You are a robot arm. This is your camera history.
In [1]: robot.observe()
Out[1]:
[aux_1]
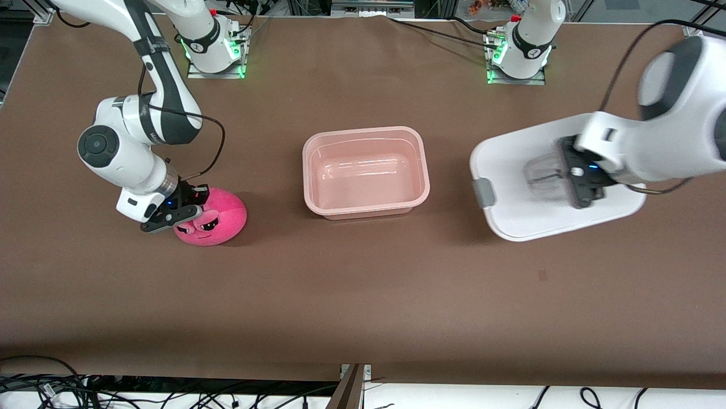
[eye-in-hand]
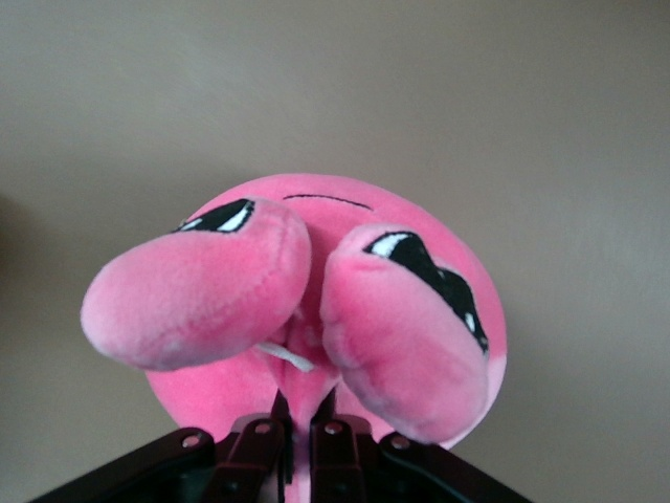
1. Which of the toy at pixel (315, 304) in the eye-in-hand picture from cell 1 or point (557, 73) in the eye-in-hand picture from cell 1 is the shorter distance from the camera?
the toy at pixel (315, 304) in the eye-in-hand picture from cell 1
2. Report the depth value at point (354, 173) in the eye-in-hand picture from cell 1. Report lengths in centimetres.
about 28.1 centimetres
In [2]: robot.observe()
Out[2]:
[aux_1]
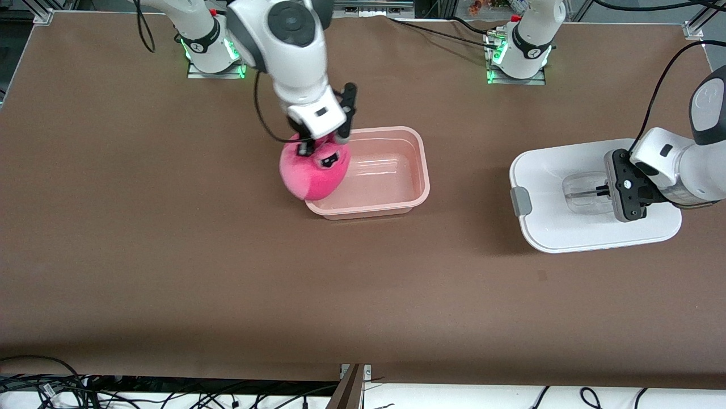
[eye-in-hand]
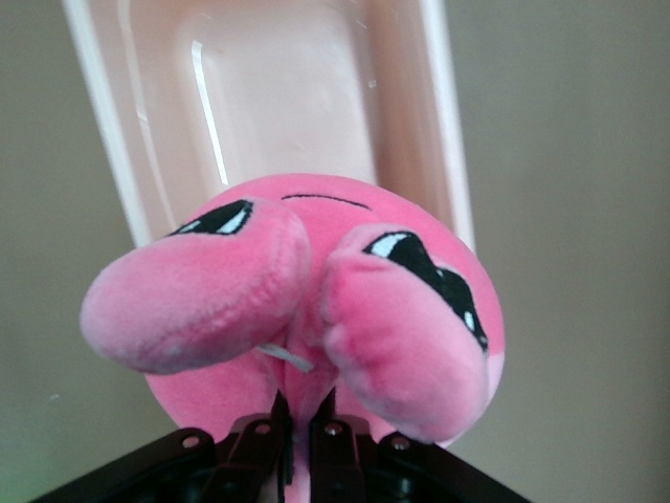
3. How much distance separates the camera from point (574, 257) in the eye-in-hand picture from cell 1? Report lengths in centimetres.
about 28.4 centimetres
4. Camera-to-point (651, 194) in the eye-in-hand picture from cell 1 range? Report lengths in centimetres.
about 27.7 centimetres
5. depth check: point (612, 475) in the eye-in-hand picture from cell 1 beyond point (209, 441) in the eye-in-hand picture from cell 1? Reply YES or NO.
YES
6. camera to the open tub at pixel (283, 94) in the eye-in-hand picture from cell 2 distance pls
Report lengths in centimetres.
about 39.7 centimetres
